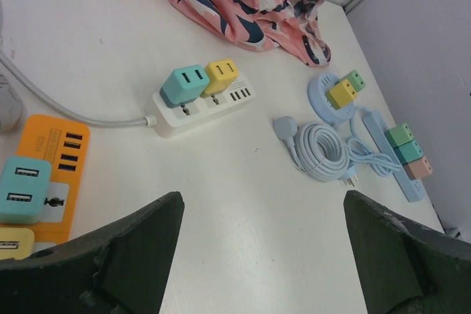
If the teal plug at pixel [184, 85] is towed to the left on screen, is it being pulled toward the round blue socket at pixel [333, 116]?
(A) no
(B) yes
(A) no
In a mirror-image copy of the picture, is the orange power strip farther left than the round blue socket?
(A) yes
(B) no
(B) no
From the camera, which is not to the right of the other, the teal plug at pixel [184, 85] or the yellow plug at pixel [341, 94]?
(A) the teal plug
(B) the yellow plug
(A) the teal plug
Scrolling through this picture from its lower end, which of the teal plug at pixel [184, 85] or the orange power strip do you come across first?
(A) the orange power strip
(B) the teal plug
(A) the orange power strip
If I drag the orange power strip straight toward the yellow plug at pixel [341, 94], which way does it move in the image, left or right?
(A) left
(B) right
(B) right
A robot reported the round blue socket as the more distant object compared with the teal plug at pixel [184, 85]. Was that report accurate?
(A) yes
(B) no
(A) yes
